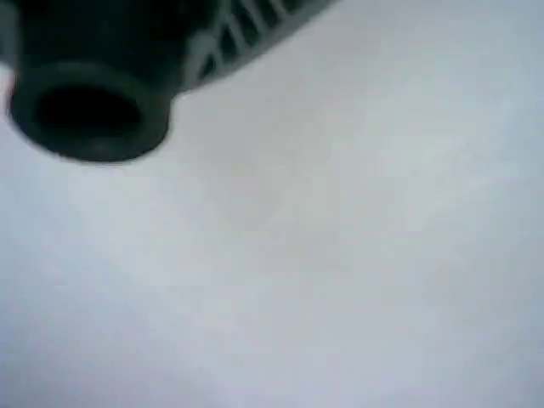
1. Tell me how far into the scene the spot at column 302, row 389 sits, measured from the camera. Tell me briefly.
Depth: 0.204 m.
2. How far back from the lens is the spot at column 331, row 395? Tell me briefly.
Roughly 0.203 m from the viewpoint.
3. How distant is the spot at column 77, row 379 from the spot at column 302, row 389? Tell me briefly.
Approximately 0.114 m.
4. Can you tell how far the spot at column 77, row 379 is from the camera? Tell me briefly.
Looks like 0.192 m.
